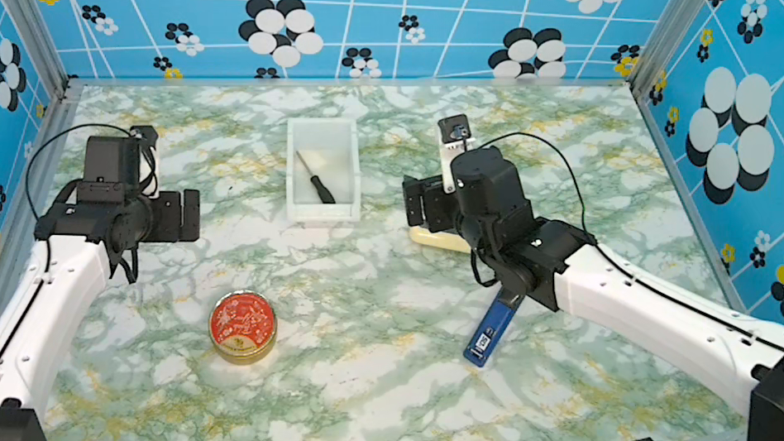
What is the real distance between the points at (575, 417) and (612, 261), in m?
0.377
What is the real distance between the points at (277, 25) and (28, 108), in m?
0.505
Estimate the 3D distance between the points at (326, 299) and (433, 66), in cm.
55.0
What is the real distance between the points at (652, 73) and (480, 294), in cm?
60.7
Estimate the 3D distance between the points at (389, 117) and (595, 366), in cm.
53.8
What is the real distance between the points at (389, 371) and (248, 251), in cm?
28.8
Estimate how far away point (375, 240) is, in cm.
99.6
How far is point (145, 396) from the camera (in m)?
0.851
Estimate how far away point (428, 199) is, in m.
0.758
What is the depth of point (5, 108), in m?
1.094
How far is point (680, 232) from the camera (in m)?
1.012
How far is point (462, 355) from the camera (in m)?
0.879
